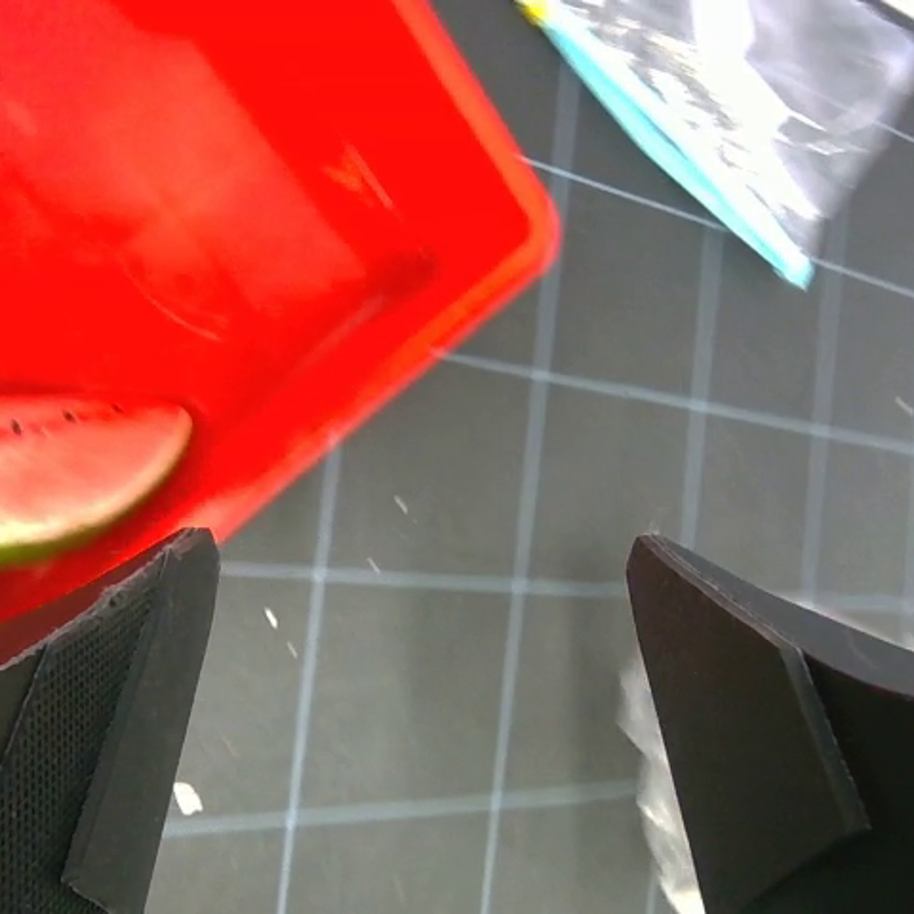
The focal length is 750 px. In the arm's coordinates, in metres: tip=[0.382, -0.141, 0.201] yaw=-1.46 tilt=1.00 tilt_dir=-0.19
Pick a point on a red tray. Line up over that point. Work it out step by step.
Red tray: pixel (244, 214)
Spot straight below the gripper: (240, 525)
Offset right in the image: about -0.002 m
Offset up in the image: about 0.132 m
Image right, in the arm's axes = (cos(yaw), sin(yaw)) = (cos(-1.46), sin(-1.46)) = (0.111, -0.994)
Image up, in the arm's axes = (-sin(yaw), cos(yaw)) = (0.994, 0.111)
Move = offset right * image right + offset up * image up = -0.002 * (0.111, -0.994) + 0.132 * (0.994, 0.111) = (0.131, 0.017) m
New position = tip + move = (0.382, -0.141) + (0.131, 0.017) = (0.513, -0.124) m
Length of the move = sqrt(0.131^2 + 0.017^2) = 0.132 m
Already lined up (within 0.02 m)? 0.132 >= 0.02, so no
